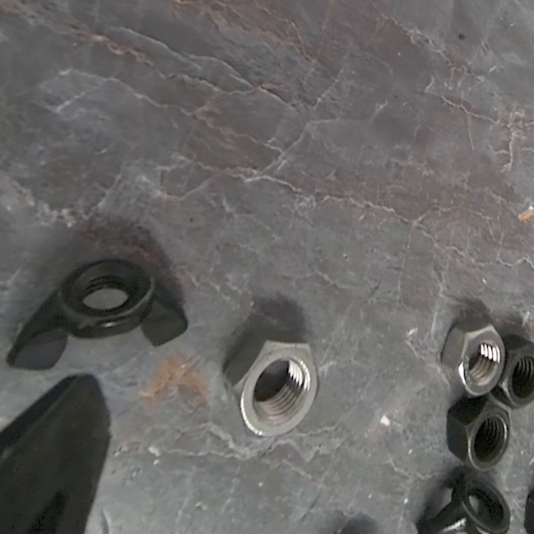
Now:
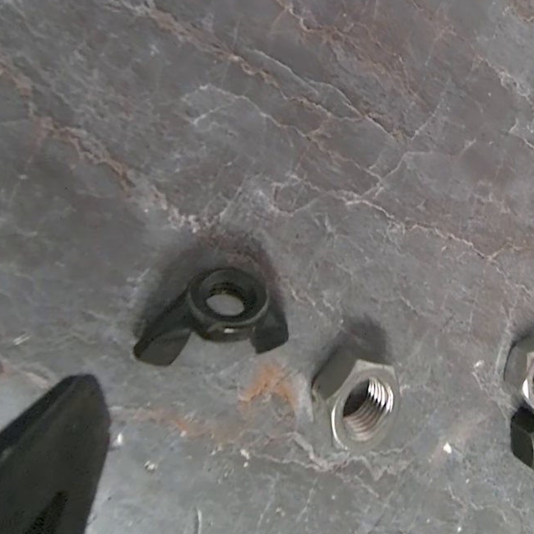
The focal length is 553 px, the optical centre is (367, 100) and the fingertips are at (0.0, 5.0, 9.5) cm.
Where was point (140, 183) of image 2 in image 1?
out of view
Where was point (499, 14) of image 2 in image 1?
out of view
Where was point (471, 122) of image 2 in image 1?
[381, 84]
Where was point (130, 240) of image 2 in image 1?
out of view
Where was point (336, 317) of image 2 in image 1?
[244, 299]
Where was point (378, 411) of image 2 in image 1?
[296, 392]
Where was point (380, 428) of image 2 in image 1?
[298, 408]
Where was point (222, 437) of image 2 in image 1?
[125, 436]
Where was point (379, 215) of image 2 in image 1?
[285, 190]
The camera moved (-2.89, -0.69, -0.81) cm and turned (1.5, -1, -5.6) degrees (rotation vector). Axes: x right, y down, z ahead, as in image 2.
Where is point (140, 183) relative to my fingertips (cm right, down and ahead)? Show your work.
Match in image 1: out of view, so can't triangulate
Depth ≈ 14.0 cm
Right of the camera = (x - centre x) × depth / focal length = (140 - 367) × 14.0 / 553 = -5.7 cm
Down from the camera = (y - centre y) × depth / focal length = (183 - 100) × 14.0 / 553 = 2.1 cm
From the fingertips = (right, down, depth) - fingertips = (-5.7, 2.1, 14.0) - (0.0, 5.0, 9.5) = (-5.7, -2.9, 4.5) cm
Is that point where the fingertips would close? no
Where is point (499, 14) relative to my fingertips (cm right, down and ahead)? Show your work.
Match in image 1: out of view, so can't triangulate
Depth ≈ 20.2 cm
Right of the camera = (x - centre x) × depth / focal length = (499 - 367) × 20.2 / 553 = 4.8 cm
Down from the camera = (y - centre y) × depth / focal length = (14 - 100) × 20.2 / 553 = -3.1 cm
From the fingertips = (right, down, depth) - fingertips = (4.8, -3.1, 20.2) - (0.0, 5.0, 9.5) = (4.8, -8.1, 10.7) cm
Is that point where the fingertips would close? no
